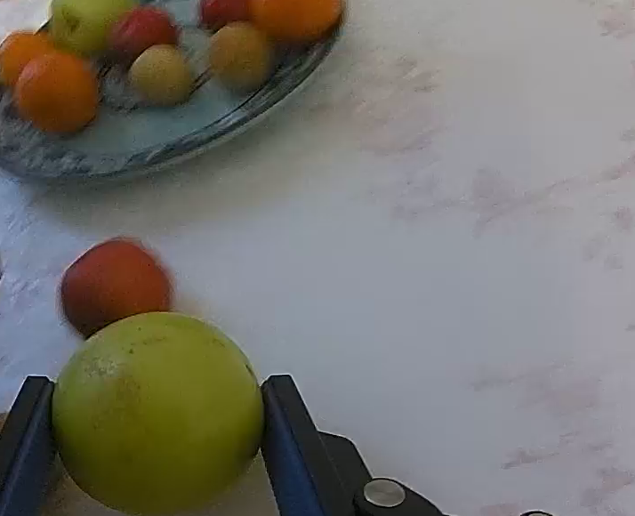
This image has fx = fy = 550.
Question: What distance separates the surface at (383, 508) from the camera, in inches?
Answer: Roughly 3.1 in from the viewpoint.

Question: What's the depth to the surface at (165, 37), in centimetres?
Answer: 21.2 cm or so.

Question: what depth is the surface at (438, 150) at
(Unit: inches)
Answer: About 7.0 in from the camera.

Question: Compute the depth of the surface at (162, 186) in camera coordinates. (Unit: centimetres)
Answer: 19.0 cm.

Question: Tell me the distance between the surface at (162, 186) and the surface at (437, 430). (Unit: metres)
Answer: About 0.125 m.

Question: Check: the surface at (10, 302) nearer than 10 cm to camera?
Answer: no

